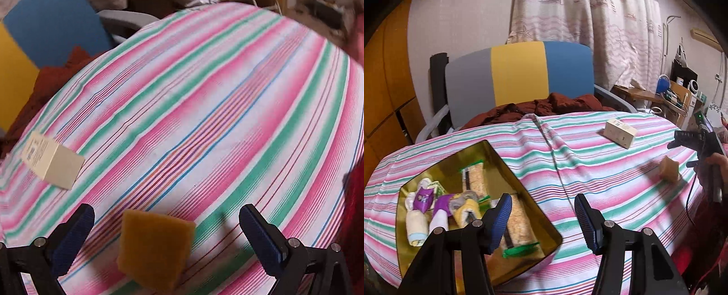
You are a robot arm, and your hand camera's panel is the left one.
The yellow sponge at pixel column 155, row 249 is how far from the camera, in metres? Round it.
roughly 0.12 m
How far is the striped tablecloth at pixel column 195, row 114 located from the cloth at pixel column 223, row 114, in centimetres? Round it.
roughly 3 cm
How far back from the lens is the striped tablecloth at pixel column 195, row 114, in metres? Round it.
roughly 0.21 m
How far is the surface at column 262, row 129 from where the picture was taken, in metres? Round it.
roughly 0.18 m
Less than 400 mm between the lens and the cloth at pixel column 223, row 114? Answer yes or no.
yes
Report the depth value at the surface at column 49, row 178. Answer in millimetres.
roughly 162 mm
